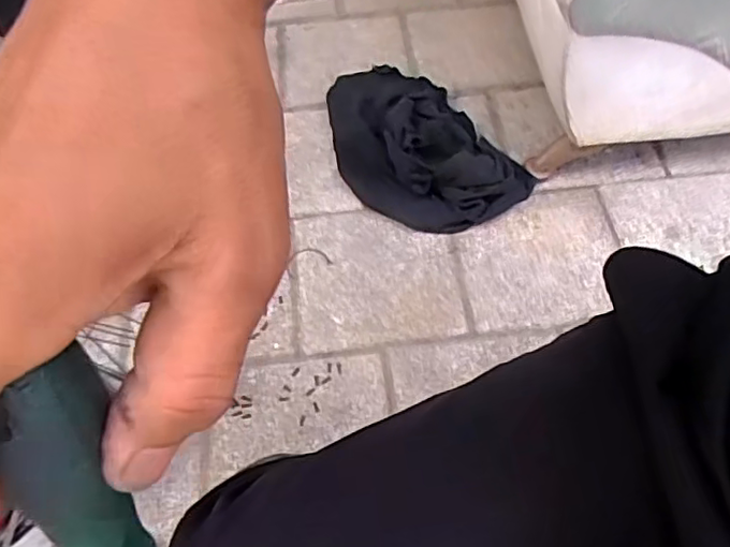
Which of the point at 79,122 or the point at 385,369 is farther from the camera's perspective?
the point at 385,369

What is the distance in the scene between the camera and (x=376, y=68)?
1207 millimetres

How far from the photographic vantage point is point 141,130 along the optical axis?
15.1 centimetres

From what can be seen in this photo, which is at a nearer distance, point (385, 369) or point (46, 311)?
point (46, 311)

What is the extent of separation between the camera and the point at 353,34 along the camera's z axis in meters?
1.259

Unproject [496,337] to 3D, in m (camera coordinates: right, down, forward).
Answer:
(0.189, 0.092, 0.947)

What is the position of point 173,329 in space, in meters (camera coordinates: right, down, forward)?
(-0.047, 0.014, 0.163)

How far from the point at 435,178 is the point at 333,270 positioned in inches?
8.37

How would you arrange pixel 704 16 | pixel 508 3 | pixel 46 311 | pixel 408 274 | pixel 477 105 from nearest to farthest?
pixel 46 311
pixel 704 16
pixel 408 274
pixel 477 105
pixel 508 3

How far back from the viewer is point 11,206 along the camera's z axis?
0.137 meters

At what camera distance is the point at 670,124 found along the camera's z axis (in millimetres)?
993

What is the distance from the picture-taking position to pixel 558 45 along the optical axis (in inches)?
36.00

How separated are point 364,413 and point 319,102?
59.4 cm

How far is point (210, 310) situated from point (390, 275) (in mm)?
848

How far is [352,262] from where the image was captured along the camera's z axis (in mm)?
1016

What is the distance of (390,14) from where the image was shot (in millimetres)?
1310

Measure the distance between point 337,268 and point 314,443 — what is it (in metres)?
0.272

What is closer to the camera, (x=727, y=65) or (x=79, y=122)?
(x=79, y=122)

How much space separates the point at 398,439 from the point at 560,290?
642 millimetres

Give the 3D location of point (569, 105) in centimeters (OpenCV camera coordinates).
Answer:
(29.7, -24.4, 95.8)

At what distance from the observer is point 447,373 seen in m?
0.929

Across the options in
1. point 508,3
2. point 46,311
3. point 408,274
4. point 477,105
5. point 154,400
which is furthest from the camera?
point 508,3

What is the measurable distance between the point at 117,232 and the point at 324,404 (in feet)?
2.547
